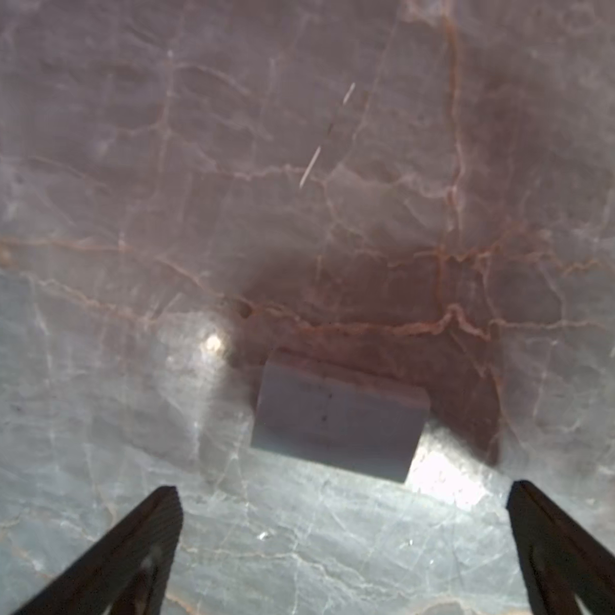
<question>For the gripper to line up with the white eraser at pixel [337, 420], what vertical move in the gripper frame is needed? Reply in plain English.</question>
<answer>Jog 0.8 inches up.</answer>
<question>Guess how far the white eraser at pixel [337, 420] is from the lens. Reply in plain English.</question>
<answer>It's about 3.6 inches away.</answer>
